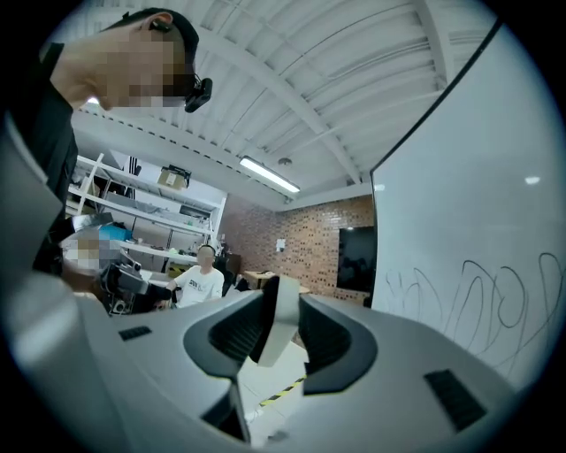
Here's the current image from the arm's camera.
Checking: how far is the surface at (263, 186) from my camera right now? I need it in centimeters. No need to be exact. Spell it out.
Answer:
Three hundred thirty-three centimetres.
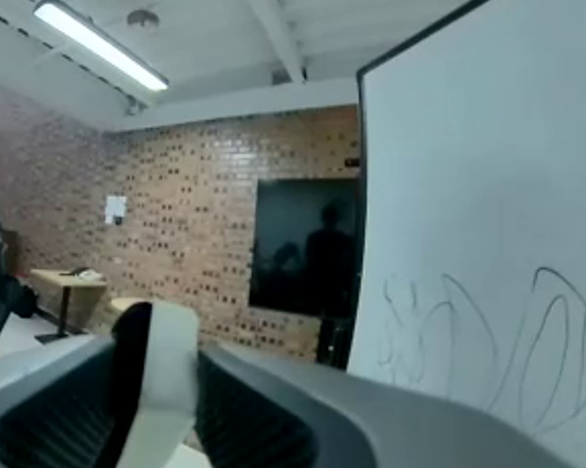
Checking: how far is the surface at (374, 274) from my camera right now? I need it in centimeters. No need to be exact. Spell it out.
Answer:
Sixty-three centimetres.
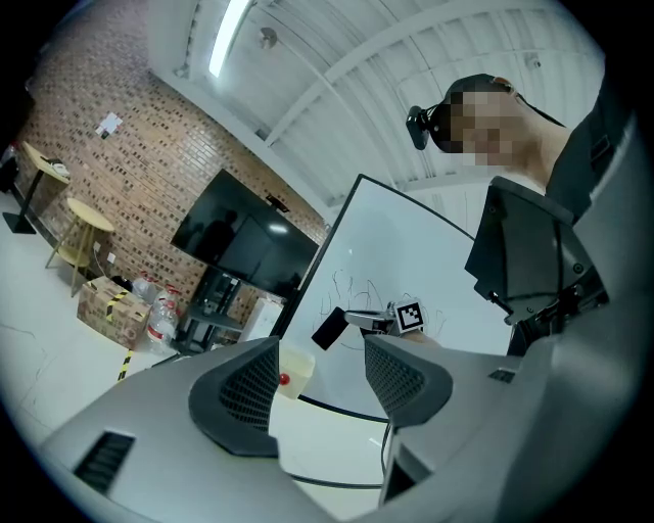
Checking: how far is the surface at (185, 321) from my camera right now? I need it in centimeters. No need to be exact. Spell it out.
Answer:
One hundred centimetres.
